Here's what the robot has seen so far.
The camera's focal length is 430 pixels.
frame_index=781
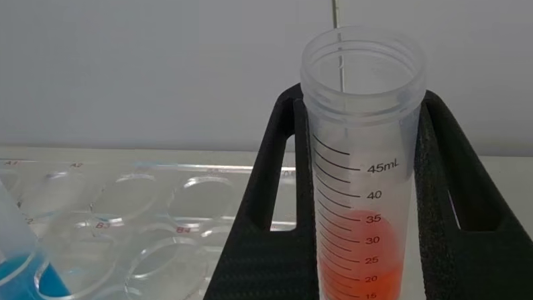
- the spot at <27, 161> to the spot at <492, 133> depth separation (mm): 93
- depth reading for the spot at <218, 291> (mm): 71
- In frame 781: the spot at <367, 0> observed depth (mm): 251
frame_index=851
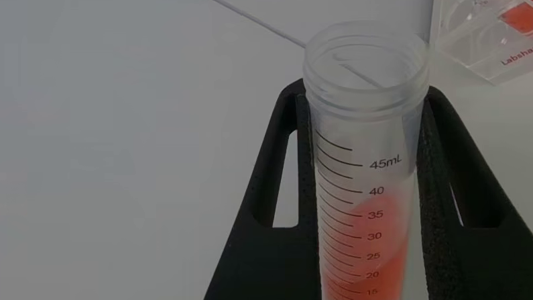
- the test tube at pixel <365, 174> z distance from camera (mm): 117
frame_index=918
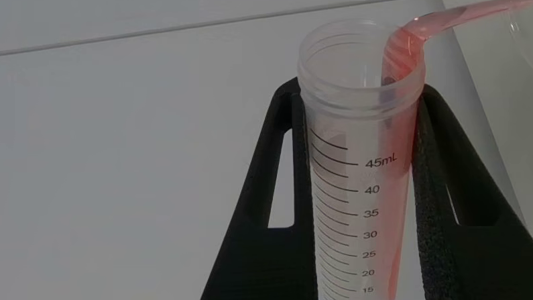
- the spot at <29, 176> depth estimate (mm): 353
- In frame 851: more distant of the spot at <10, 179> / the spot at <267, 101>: spot at <267, 101>
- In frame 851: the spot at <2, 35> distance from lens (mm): 287
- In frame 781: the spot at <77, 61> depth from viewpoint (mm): 334
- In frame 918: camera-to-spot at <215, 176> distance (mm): 353
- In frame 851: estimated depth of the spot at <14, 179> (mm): 278
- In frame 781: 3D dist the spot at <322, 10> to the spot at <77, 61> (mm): 189
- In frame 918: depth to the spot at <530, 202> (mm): 346
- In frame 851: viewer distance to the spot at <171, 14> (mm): 339
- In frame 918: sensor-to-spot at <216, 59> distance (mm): 380
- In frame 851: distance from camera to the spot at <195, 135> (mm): 332
